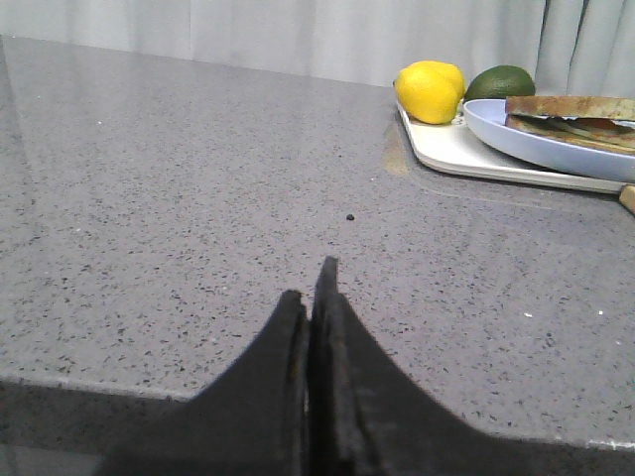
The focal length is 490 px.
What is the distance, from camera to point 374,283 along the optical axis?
268 millimetres

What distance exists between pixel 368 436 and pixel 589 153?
0.41 m

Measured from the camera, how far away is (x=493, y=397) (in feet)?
0.67

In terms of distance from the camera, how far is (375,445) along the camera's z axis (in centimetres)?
6.1

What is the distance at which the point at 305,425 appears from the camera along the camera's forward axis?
0.10 metres

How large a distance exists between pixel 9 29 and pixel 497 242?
79.1 centimetres

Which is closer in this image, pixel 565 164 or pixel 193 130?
pixel 565 164

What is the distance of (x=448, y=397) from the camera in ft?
0.66

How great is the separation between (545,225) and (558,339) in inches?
5.53

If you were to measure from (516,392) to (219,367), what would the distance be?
0.12 metres

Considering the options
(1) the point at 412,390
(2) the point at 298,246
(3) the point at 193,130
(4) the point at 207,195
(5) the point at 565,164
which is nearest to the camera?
(1) the point at 412,390

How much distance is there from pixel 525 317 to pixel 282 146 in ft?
0.89

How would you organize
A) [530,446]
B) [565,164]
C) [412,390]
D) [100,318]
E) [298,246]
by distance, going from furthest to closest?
1. [565,164]
2. [298,246]
3. [100,318]
4. [530,446]
5. [412,390]

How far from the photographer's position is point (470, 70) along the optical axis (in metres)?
0.75

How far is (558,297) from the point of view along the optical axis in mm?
278

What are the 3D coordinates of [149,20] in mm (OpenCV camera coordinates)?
(-251, -290, 727)

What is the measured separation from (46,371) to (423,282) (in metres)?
0.19

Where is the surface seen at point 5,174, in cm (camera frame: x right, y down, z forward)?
(-21.4, -2.9, 33.5)

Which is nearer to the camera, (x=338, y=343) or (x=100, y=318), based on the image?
(x=338, y=343)

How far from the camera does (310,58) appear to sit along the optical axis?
74.7cm

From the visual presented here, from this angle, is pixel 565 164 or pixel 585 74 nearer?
pixel 565 164

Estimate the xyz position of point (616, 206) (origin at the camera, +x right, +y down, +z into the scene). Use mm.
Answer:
(254, -8, 417)

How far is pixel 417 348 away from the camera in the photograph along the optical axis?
8.83 inches
